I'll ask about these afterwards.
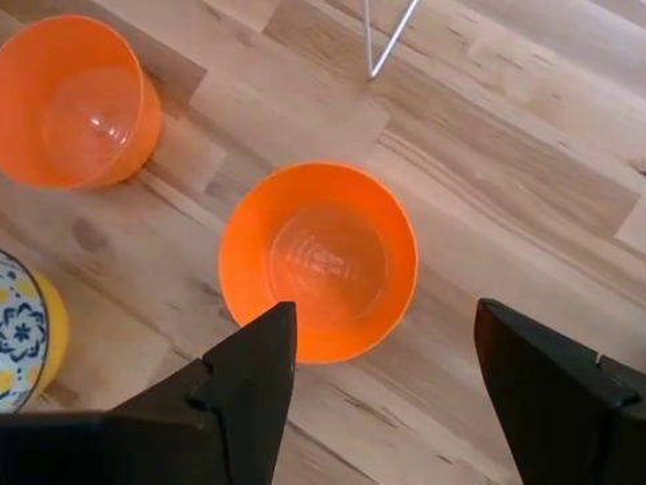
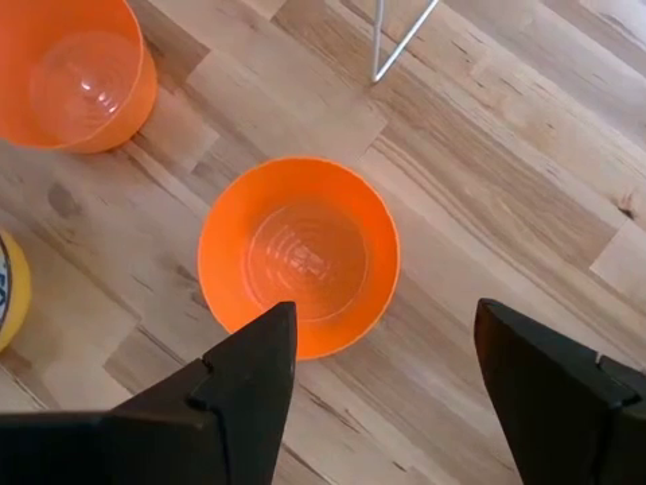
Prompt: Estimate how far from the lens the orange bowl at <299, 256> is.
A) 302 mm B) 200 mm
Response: A

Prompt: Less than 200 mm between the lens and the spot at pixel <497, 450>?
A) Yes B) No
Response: B

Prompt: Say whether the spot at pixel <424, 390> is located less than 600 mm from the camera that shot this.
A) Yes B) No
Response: A

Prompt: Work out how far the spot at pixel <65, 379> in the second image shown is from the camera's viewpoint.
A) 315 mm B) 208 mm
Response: A

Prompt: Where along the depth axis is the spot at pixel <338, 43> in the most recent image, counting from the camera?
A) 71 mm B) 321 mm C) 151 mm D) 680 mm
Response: B

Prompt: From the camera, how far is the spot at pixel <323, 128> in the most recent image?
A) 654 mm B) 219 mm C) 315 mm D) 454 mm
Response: C

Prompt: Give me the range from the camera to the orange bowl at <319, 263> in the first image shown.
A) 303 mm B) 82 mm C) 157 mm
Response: A

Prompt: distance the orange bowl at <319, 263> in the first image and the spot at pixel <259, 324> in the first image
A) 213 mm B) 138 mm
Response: A

